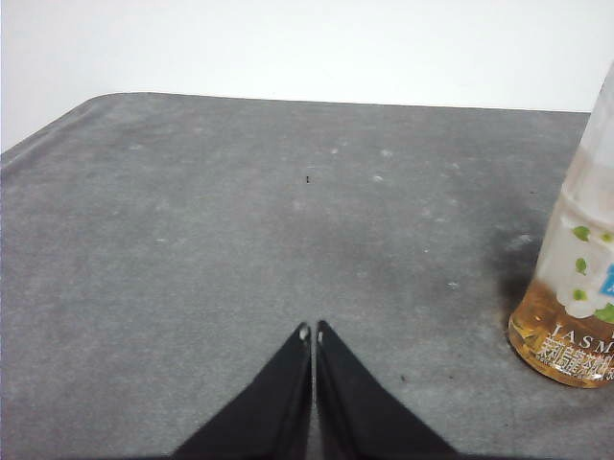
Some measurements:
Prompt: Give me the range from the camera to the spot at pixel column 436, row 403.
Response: around 25 cm

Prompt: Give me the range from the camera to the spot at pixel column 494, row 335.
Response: around 29 cm

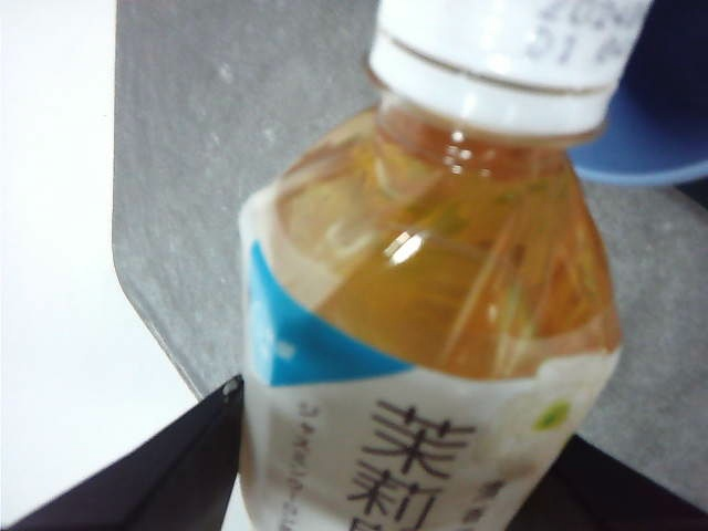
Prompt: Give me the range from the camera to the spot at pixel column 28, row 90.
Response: around 52 cm

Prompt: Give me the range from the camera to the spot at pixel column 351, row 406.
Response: around 6 cm

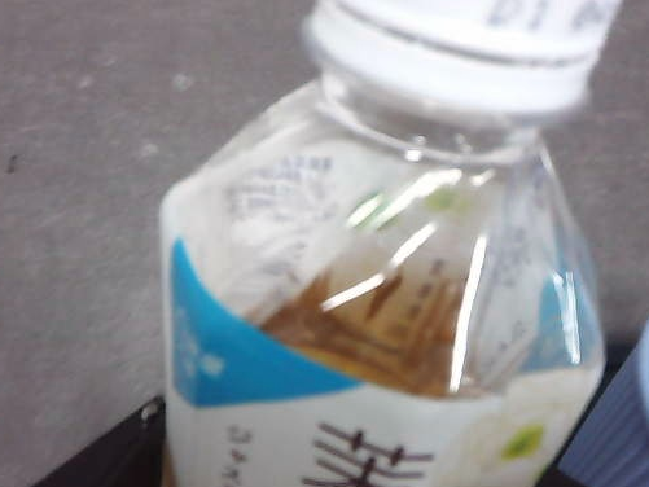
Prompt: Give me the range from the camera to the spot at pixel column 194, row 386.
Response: around 6 cm

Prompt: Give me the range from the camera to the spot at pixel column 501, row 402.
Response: around 7 cm

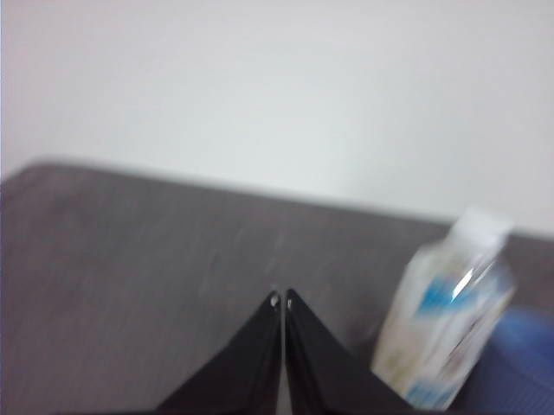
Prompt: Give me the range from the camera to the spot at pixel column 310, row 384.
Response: around 8 cm

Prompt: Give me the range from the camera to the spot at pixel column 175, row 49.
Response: around 66 cm

